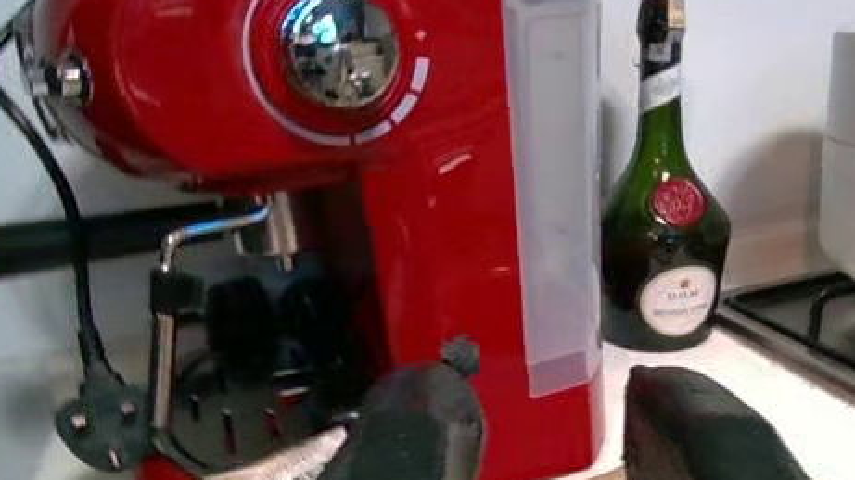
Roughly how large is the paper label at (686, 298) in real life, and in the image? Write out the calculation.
True size ~ 5.6 cm
Opposite edges: (643, 313), (717, 289)
Size in the image = sqrt((717 - 643)**2 + (313 - 289)**2) = 78 px
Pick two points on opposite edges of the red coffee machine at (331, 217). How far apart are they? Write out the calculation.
True size ~ 25.9 cm
Opposite edges: (67, 217), (594, 217)
Size in the image = 594 - 67 = 527 px
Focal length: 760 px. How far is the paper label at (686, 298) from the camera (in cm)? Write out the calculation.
Depth = focal length * true size / size in the image = 760 * 5.6 / 78 = 54.6 cm
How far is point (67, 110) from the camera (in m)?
0.310
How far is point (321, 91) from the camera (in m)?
0.302
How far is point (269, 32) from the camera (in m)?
0.289
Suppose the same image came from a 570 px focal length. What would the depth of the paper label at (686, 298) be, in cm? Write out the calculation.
Depth = focal length * true size / size in the image = 570 * 5.6 / 78 = 40.9 cm
